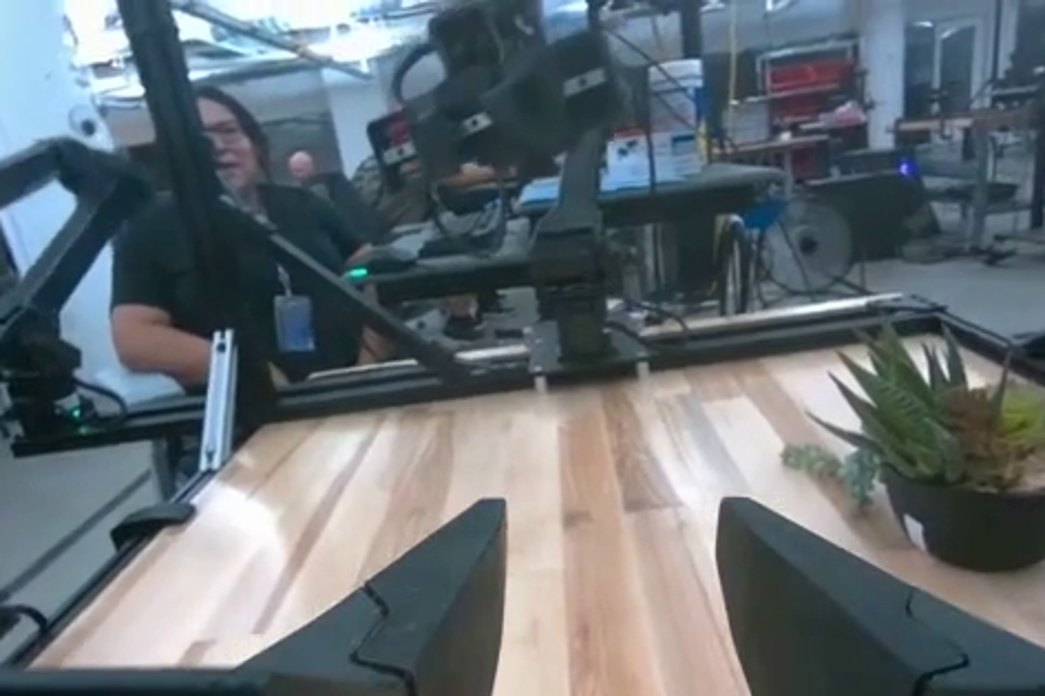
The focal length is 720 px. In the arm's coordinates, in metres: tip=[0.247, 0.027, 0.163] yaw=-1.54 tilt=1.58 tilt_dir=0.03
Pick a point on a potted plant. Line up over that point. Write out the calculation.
Potted plant: at (977, 456)
Spot straight below the gripper: below the image
Gap right in the image: about 0.194 m
Gap up in the image: about 0.233 m
Image right, in the arm's axes = (cos(yaw), sin(yaw)) = (cos(-1.54), sin(-1.54)) = (0.031, -1.000)
Image up, in the arm's axes = (-sin(yaw), cos(yaw)) = (1.000, 0.031)
Move = gap right * image right + gap up * image up = 0.194 * (0.031, -1.000) + 0.233 * (1.000, 0.031) = (0.239, -0.187) m
Goal = tip + move = (0.247, 0.027) + (0.239, -0.187) = (0.486, -0.160) m
Distance to move = sqrt(0.239^2 + (-0.187)^2) = 0.303 m
Lined up before the move (within 0.02 m)? 0.303 >= 0.02, so no
